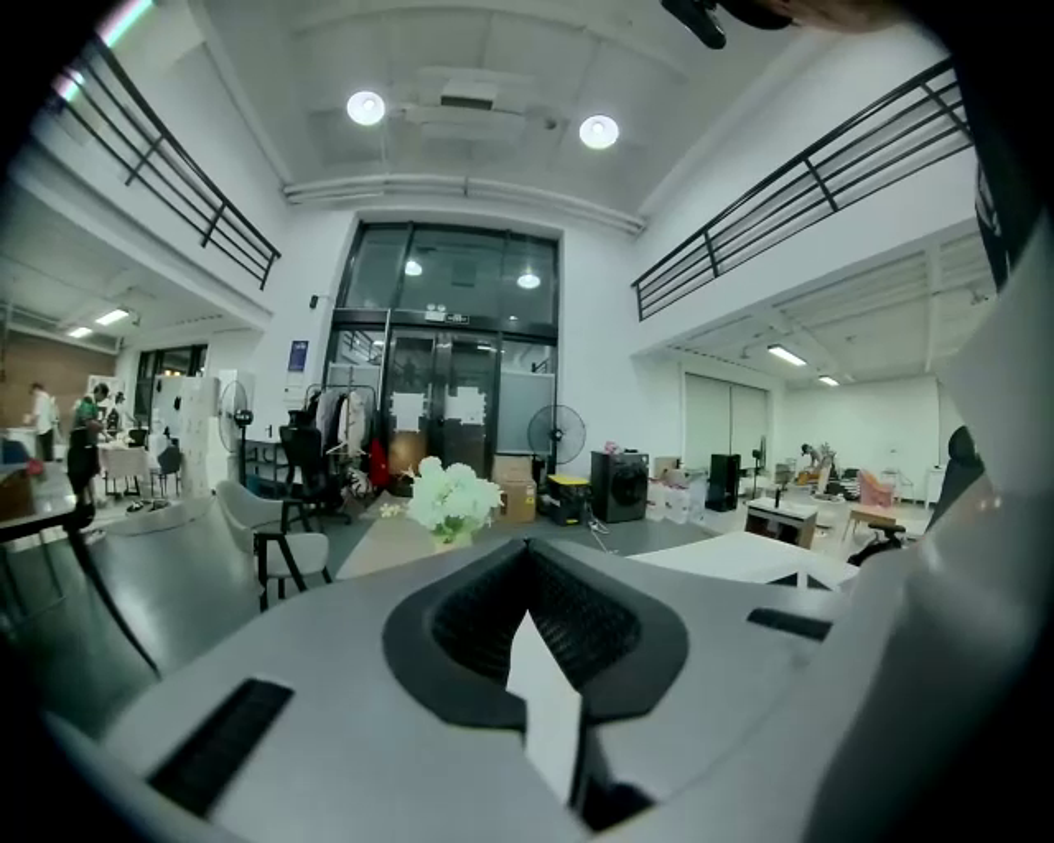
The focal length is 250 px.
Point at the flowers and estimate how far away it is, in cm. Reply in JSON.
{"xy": [453, 496], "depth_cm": 38.2}
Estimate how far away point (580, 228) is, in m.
4.035
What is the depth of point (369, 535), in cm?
215.5
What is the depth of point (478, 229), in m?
3.970
